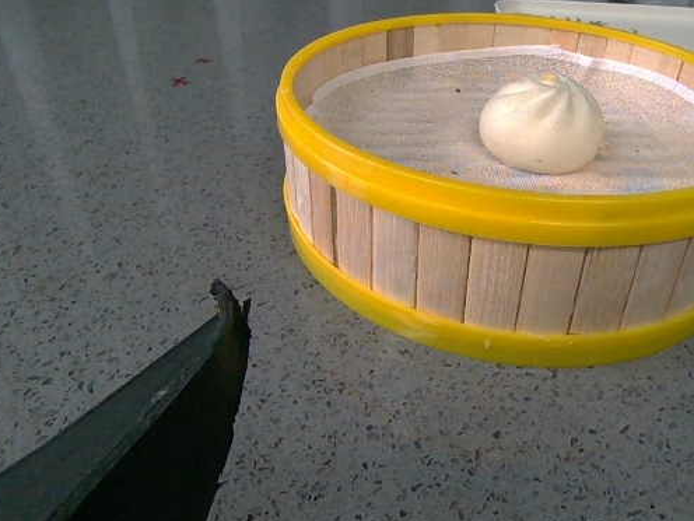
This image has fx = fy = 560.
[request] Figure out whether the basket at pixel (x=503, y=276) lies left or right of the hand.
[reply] right
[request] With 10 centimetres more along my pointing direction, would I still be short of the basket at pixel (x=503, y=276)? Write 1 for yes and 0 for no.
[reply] 0
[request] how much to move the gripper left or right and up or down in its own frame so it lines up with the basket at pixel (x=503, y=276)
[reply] right by 1.6 centimetres; down by 3.8 centimetres
